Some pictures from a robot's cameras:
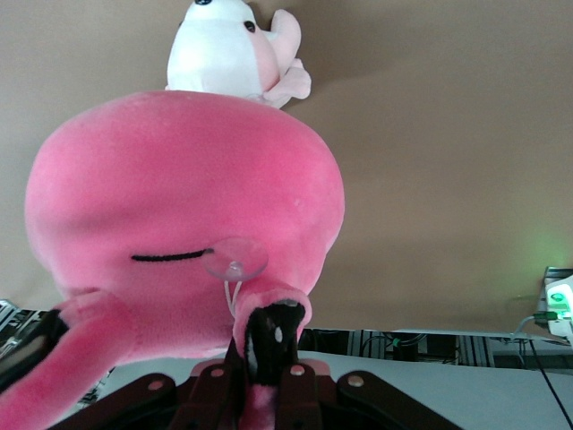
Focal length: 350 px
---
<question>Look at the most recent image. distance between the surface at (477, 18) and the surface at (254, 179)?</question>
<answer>13.9 inches</answer>
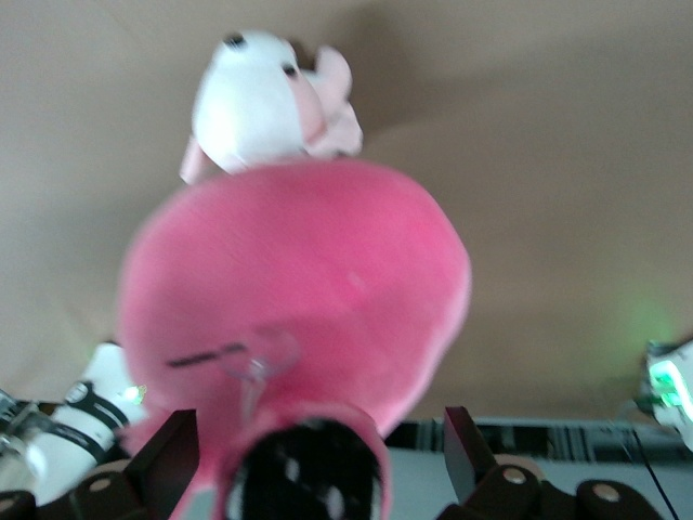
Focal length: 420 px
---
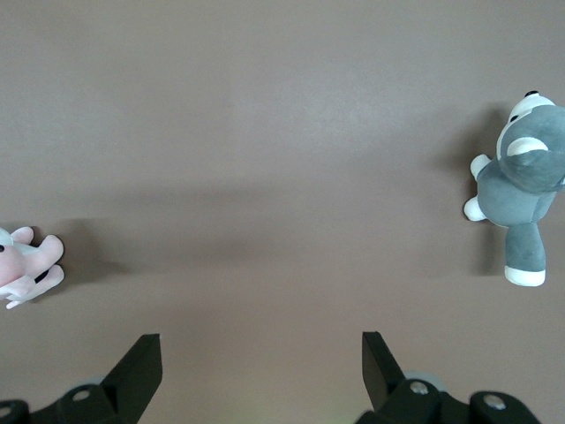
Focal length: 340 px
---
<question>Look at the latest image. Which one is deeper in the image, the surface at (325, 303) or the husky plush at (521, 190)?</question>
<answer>The surface at (325, 303)</answer>
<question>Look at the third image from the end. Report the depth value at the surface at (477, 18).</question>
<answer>14.1 inches</answer>
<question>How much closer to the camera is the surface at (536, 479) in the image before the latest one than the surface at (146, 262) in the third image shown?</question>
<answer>20.1 inches</answer>
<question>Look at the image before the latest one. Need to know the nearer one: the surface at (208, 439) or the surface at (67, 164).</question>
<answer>The surface at (208, 439)</answer>
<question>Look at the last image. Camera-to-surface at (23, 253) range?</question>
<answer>21.0 inches</answer>
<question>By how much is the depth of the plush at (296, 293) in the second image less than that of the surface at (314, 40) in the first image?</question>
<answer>9.8 inches</answer>
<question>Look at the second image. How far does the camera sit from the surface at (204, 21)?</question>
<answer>16.6 inches</answer>
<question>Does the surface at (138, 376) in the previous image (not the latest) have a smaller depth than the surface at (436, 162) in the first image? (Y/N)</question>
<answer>Y</answer>
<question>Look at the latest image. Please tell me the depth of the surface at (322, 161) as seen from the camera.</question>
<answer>22.7 inches</answer>
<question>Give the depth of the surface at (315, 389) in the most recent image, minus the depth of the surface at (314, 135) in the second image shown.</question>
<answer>13.0 inches</answer>
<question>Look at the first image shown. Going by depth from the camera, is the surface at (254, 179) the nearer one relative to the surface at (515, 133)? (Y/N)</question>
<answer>Y</answer>
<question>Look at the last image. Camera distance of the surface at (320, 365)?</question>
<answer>25.6 inches</answer>
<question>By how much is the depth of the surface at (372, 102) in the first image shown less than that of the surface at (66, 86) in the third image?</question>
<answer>4.3 inches</answer>
